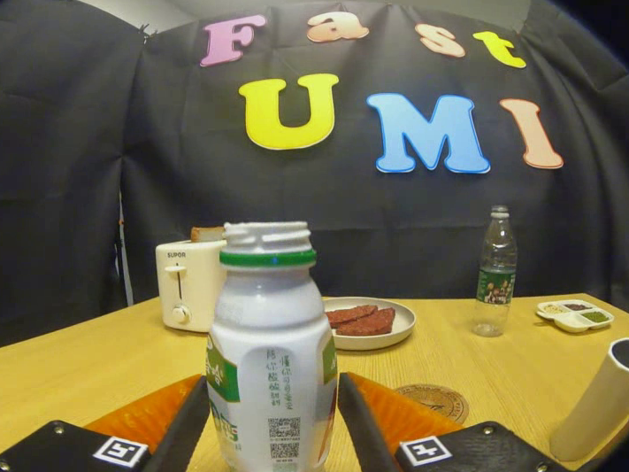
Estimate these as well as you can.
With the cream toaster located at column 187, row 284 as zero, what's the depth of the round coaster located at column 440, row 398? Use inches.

-7.4

